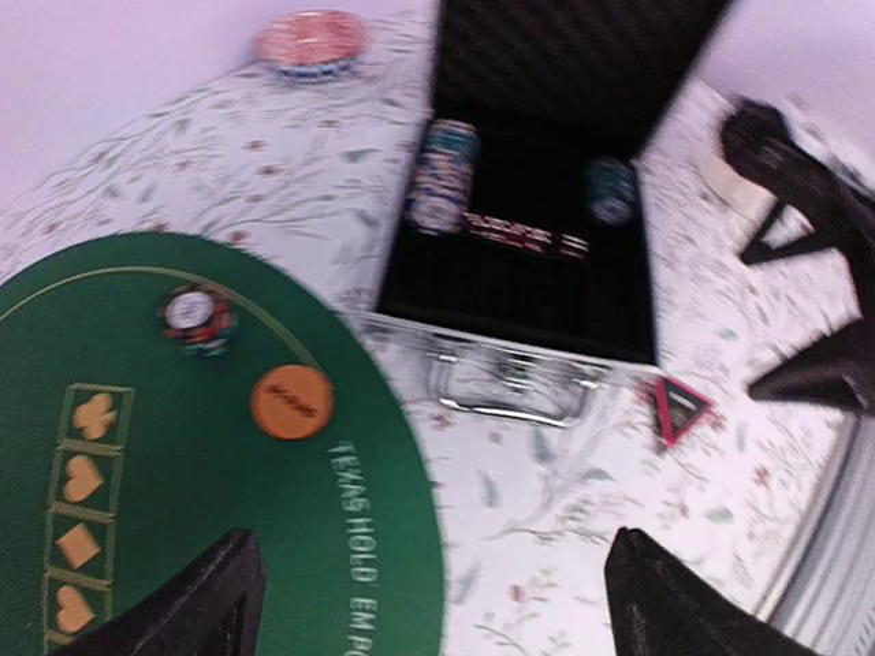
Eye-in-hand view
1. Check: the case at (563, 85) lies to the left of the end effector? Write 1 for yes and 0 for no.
0
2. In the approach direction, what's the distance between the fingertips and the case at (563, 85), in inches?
12.6 in
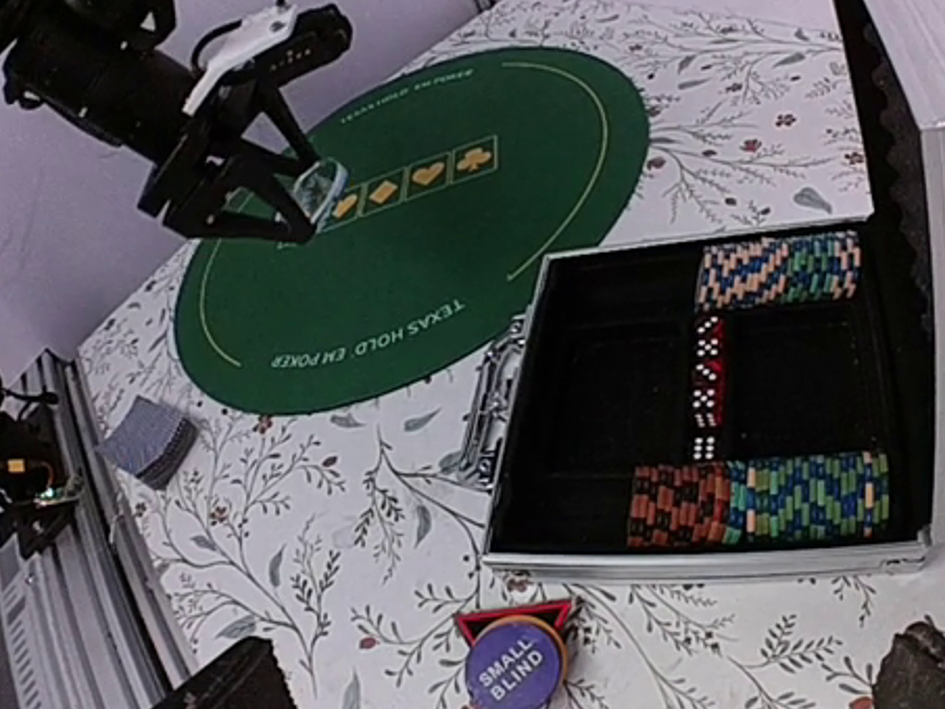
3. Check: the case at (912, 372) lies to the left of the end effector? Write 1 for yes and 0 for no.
0
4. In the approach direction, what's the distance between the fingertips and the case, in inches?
7.9 in
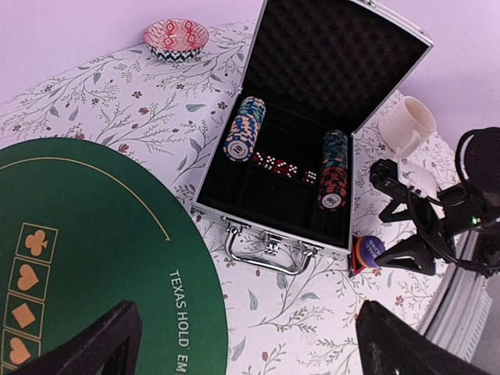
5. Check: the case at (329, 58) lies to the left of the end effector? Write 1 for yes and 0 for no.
0
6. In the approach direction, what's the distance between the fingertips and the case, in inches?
11.7 in
